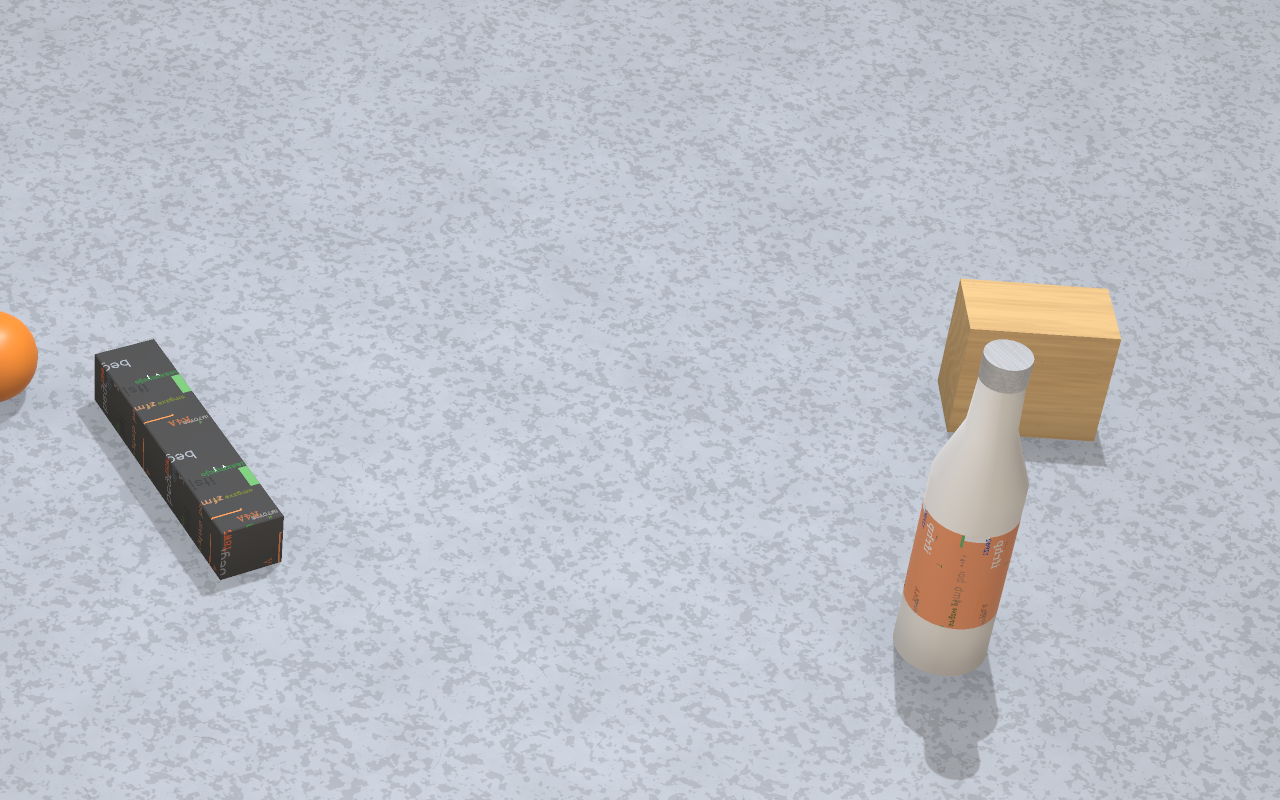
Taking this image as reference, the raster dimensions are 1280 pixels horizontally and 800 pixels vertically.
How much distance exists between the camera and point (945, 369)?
2.08 metres

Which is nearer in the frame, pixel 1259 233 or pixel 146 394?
pixel 146 394

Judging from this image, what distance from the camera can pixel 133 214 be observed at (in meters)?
2.15

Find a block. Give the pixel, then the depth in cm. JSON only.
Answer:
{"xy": [1057, 342], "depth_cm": 202.0}

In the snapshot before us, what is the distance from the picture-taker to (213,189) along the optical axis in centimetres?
219.1

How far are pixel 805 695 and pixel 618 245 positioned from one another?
47.3 cm

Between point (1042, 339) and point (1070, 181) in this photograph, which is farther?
point (1070, 181)

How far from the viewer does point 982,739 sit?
6.006 feet

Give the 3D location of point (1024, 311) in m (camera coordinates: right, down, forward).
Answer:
(0.261, -0.060, 2.032)

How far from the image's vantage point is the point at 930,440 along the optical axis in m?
2.06

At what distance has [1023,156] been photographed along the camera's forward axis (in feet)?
7.71

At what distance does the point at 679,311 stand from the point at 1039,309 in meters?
0.26

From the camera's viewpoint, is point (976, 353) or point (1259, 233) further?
point (1259, 233)

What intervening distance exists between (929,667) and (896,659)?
0.88 inches

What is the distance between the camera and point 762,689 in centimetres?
184.3

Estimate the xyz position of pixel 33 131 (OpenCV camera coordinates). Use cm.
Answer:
(-45.0, -19.9, 222.2)

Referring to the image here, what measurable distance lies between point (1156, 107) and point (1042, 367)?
0.47m

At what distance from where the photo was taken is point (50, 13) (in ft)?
7.71
